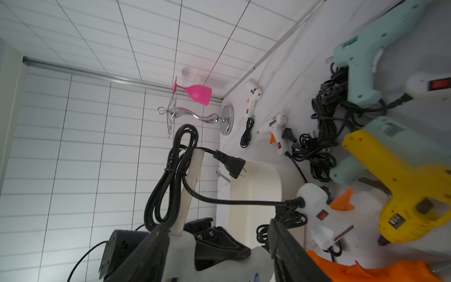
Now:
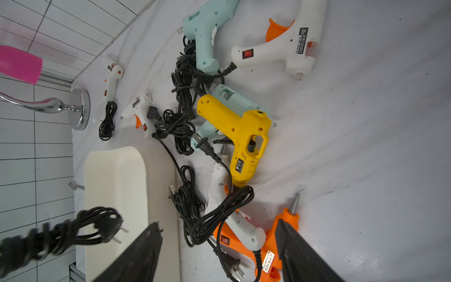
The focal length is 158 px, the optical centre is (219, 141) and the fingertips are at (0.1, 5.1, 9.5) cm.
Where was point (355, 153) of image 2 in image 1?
out of view
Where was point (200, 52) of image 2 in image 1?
[355, 84]
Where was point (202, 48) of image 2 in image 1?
[358, 80]
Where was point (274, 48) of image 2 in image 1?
out of view
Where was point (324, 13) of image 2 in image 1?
out of view
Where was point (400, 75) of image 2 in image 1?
out of view
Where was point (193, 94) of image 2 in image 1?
[339, 125]
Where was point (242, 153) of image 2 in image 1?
[404, 209]
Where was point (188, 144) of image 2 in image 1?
[326, 172]
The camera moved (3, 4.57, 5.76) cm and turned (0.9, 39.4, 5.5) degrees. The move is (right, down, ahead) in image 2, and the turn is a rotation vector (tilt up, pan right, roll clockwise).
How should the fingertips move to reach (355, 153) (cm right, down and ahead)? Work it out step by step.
Match in image 1: out of view, so can't triangulate
Depth by eye ≈ 18.2 cm
Right of the camera = (x - centre x) * depth / focal length = (355 - 219) * 18.2 / 158 = 15.7 cm
Down from the camera = (y - centre y) * depth / focal length = (153 - 141) * 18.2 / 158 = 1.4 cm
Offset = (right, down, depth) - fingertips = (15.7, 1.4, 18.2) - (0.1, 5.1, 9.5) = (15.6, -3.7, 8.7) cm
Between the fingers? no
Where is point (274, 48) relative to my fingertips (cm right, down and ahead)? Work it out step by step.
Match in image 1: out of view, so can't triangulate
Depth by eye ≈ 20.8 cm
Right of the camera ≈ 7.2 cm
Down from the camera ≈ -11.4 cm
Offset = (right, down, depth) - fingertips = (7.2, -11.4, 20.8) - (0.1, 5.1, 9.5) = (7.1, -16.5, 11.3) cm
Between the fingers? no
